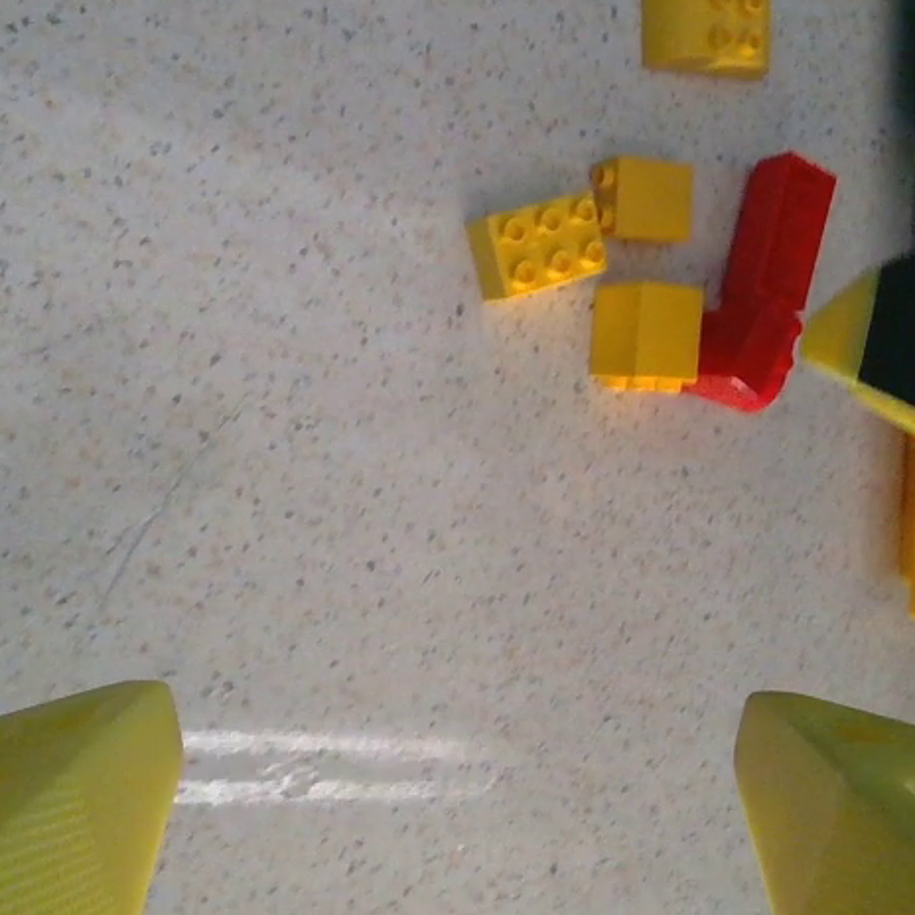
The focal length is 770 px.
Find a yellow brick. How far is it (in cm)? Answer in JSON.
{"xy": [639, 192], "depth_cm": 31.1}
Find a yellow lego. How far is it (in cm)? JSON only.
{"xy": [706, 24], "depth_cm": 31.0}
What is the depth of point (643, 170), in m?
0.310
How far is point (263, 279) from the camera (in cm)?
26.8
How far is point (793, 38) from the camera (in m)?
0.356
